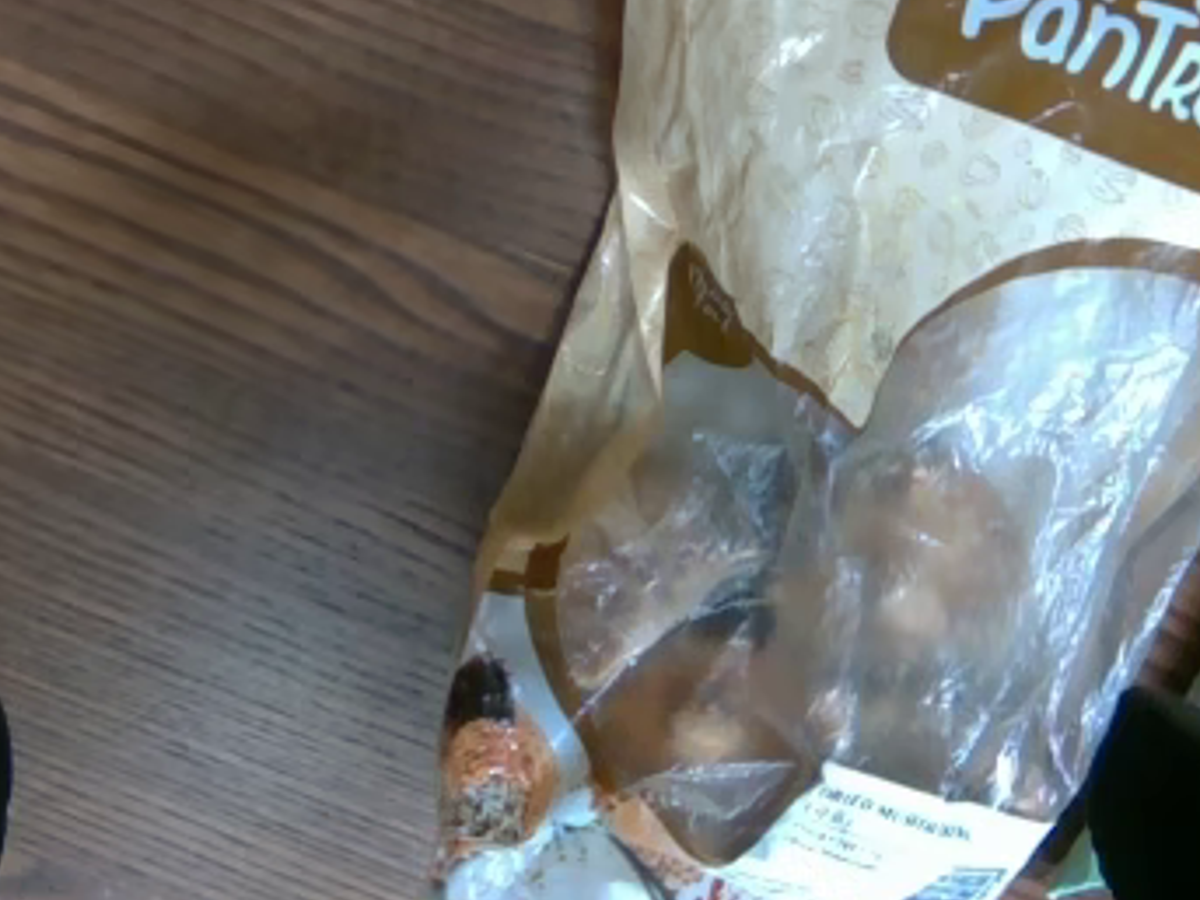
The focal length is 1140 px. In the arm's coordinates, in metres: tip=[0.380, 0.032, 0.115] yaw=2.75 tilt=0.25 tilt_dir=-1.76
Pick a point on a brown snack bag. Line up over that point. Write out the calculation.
Brown snack bag: at (1096, 36)
Spot straight below the gripper: (555, 397)
Error right in the image ≈ 0.075 m
Error up in the image ≈ 0.062 m
Image right, in the arm's axes = (cos(yaw), sin(yaw)) = (cos(2.75), sin(2.75)) = (-0.924, 0.382)
Image up, in the arm's axes = (-sin(yaw), cos(yaw)) = (-0.382, -0.924)
Move = error right × image right + error up × image up = 0.075 × (-0.924, 0.382) + 0.062 × (-0.382, -0.924) = (-0.093, -0.029) m
Goal = tip + move = (0.380, 0.032) + (-0.093, -0.029) = (0.287, 0.003) m
Length of the move = √((-0.093)² + (-0.029)²) = 0.097 m
Lined up before moving (within 0.02 m)? 0.097 ≥ 0.02, so no
